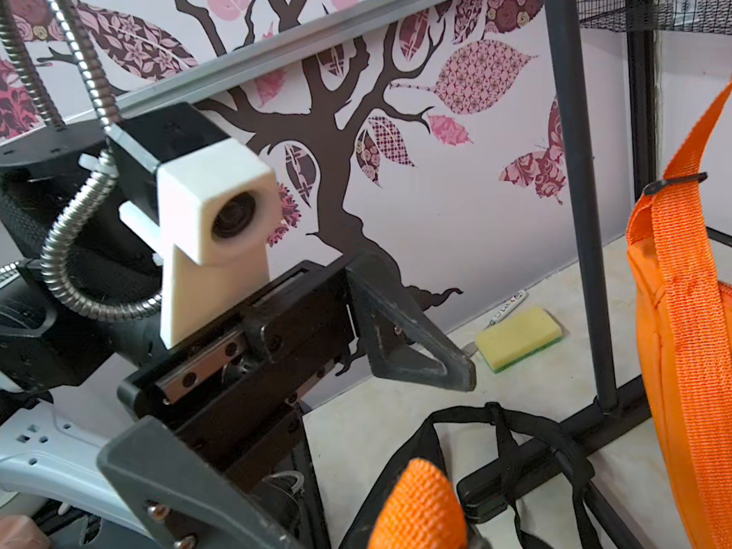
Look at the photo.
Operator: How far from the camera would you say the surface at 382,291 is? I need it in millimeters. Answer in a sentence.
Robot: The surface at 382,291 lies at roughly 239 millimeters from the camera.
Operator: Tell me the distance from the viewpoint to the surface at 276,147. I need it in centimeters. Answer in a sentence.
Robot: Seen from the camera, the surface at 276,147 lies at a depth of 66.1 centimeters.
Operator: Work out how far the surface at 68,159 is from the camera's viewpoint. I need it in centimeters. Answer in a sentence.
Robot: The camera sees the surface at 68,159 at a depth of 22.7 centimeters.
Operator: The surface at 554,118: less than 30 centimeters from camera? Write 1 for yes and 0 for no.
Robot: 0
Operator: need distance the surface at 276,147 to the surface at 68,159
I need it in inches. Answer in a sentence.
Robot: The straight-line distance between the surface at 276,147 and the surface at 68,159 is 17.6 inches.
